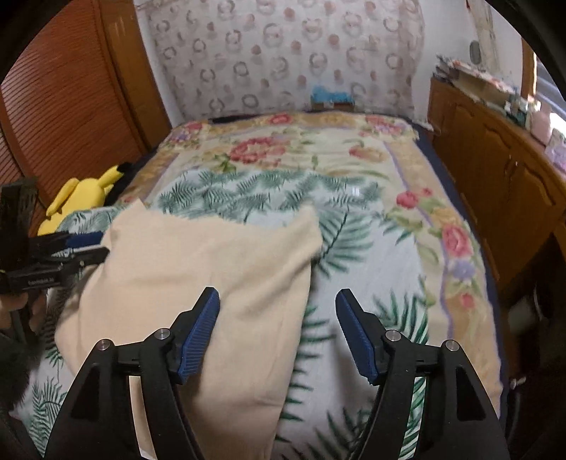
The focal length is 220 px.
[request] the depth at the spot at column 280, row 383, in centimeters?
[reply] 10.2 centimeters
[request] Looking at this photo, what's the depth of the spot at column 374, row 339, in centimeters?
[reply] 7.3 centimeters
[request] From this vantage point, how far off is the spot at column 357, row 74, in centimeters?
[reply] 128.3 centimeters
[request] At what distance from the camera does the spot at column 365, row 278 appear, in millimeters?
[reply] 159 millimeters
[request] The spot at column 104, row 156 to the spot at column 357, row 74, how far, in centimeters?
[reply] 180.7 centimeters
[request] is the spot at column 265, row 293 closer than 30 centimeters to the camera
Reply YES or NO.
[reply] YES
